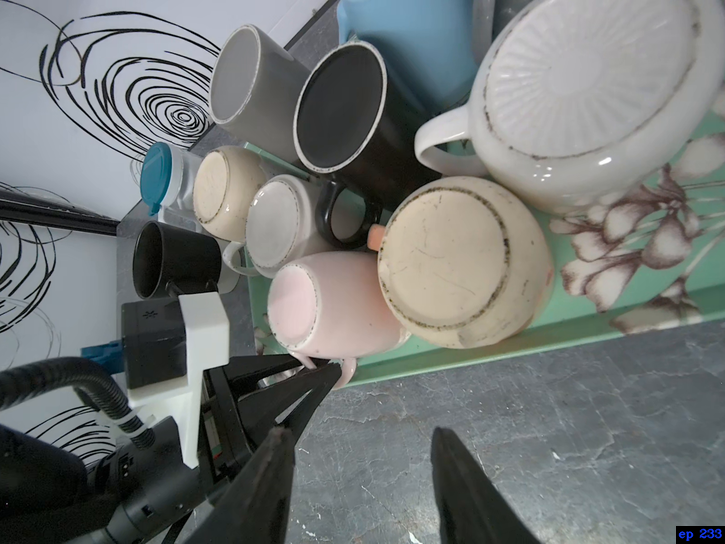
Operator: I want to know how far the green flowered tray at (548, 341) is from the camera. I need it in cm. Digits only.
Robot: 19.0
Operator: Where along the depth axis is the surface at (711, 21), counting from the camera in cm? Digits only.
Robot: 10.7
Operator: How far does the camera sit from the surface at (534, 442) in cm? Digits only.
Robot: 20.4
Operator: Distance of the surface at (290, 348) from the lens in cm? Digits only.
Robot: 19.5
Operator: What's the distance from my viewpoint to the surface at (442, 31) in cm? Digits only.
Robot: 19.4
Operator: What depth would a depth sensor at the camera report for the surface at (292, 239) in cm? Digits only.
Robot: 23.3
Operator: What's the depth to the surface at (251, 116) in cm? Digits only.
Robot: 23.9
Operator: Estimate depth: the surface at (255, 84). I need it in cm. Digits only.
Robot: 22.4
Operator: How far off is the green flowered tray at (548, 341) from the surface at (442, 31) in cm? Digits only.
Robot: 19.6
